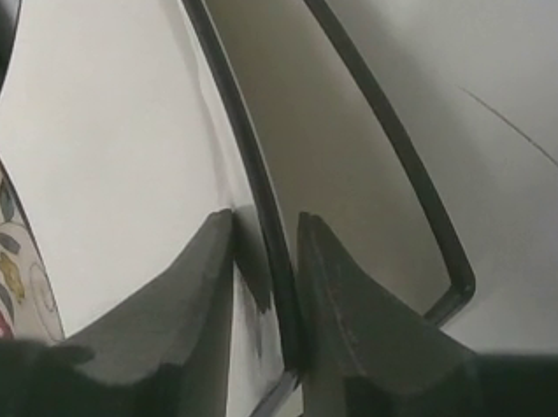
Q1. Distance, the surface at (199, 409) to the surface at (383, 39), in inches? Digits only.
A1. 4.3

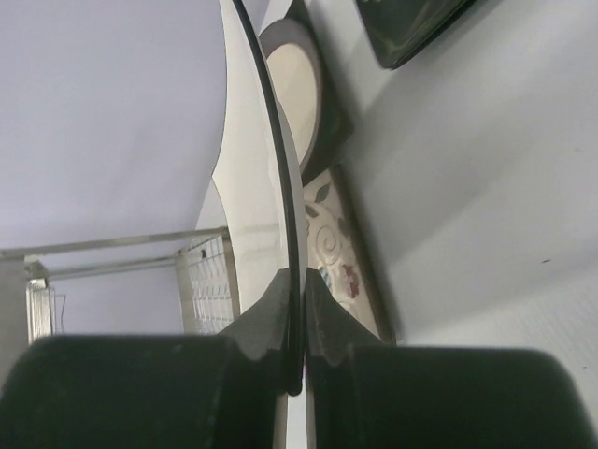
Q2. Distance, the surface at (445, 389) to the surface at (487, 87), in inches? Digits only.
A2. 11.7

